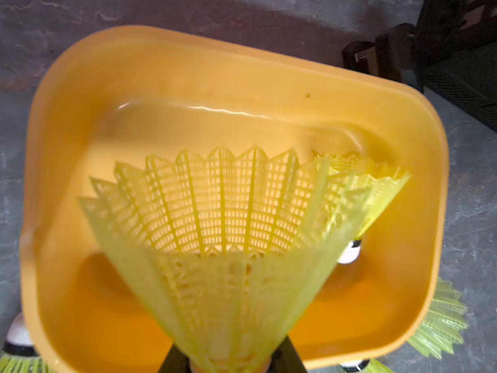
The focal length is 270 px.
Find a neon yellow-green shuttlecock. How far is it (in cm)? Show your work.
Position in the image: (443, 325)
Opposite edges: (428, 356), (459, 292)
Apparent size = √((459 - 428)² + (356 - 292)²) = 71 px
Actual size ≈ 5.6 cm
Distance = focal length · actual size / apparent size = 270 · 5.6 / 71 = 21.3 cm
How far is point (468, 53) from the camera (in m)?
0.20
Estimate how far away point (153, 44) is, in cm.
12.4
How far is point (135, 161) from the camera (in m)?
0.18
